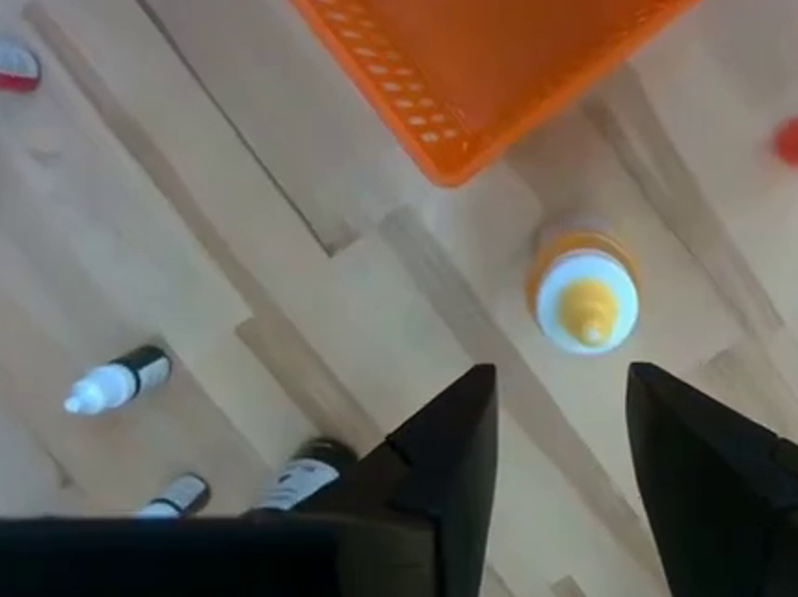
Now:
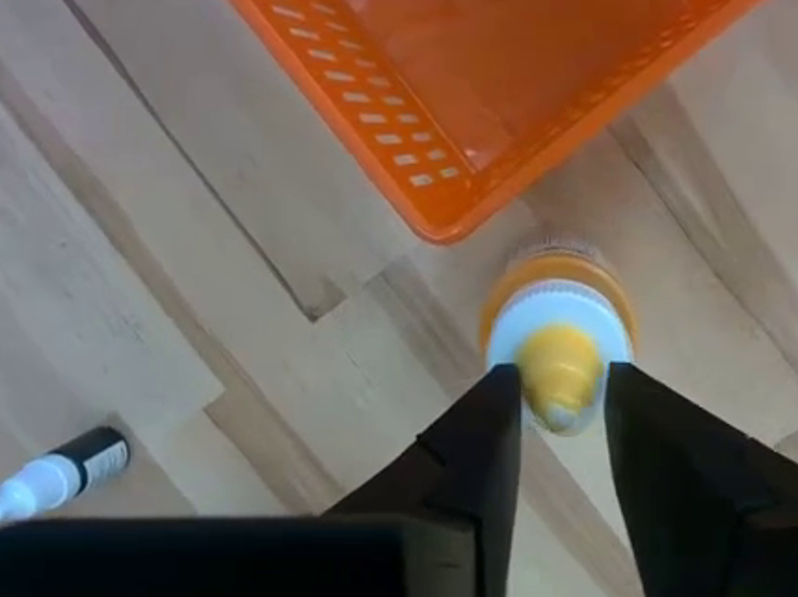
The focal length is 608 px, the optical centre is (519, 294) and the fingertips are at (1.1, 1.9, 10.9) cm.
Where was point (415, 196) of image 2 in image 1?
[426, 149]
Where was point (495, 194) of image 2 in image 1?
[487, 150]
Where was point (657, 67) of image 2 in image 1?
[619, 51]
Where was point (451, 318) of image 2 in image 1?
[449, 256]
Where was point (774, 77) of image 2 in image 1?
[713, 61]
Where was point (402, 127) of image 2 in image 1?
[414, 95]
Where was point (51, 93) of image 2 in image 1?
[106, 58]
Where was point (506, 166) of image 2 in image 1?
[496, 128]
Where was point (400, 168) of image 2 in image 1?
[414, 127]
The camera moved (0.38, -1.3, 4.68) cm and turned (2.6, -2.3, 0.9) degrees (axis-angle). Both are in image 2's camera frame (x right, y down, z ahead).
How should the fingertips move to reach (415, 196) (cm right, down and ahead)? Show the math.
Match in image 1: (426, 149)
Lens distortion: small
With the camera's turn undone = (426, 149) rotated by (-2.6, 2.3, -0.9) degrees = (450, 180)
Disparity in x = 450 − 415 = 35 px
Pixels from centre = 450 − 519 = -69 px
Depth = (focal length × move right − pixels from centre × move ahead) ÷ disparity = (608 × 0.38 − (-69) × 4.68) ÷ 35 = (231.04 − (-322.92)) ÷ 35 = 553.96 ÷ 35 = 15.8 cm
Right of the camera = (x − centre x) × depth ÷ focal length = (415 − 519) × 15.8 ÷ 608 = -2.7 cm
Down from the camera = (y − centre y) × depth ÷ focal length = (196 − 294) × 15.8 ÷ 608 = -2.5 cm
Offset = (right, down, depth) − fingertips = (-2.7, -2.5, 15.8) − (1.1, 1.9, 10.9) = (-3.8, -4.4, 4.9) cm
Is that point where the fingertips would close? no
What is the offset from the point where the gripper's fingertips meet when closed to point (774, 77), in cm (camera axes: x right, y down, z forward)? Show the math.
Match in image 1: (713, 61)
Lens distortion: small
With the camera's turn undone = (713, 61) rotated by (-2.6, 2.3, -0.9) degrees = (733, 86)
Disparity in x = 733 − 774 = -41 px
Pixels from centre = 733 − 519 = 214 px
Depth = (focal length × move right − pixels from centre × move ahead) ÷ disparity = (608 × 0.38 − 214 × 4.68) ÷ (-41) = (231.04 − 1001.52) ÷ (-41) = -770.48 ÷ (-41) = 18.8 cm
Right of the camera = (x − centre x) × depth ÷ focal length = (774 − 519) × 18.8 ÷ 608 = 7.9 cm
Down from the camera = (y − centre y) × depth ÷ focal length = (77 − 294) × 18.8 ÷ 608 = -6.7 cm
Offset = (right, down, depth) − fingertips = (7.9, -6.7, 18.8) − (1.1, 1.9, 10.9) = (6.8, -8.6, 7.9) cm
Is that point where the fingertips would close? no
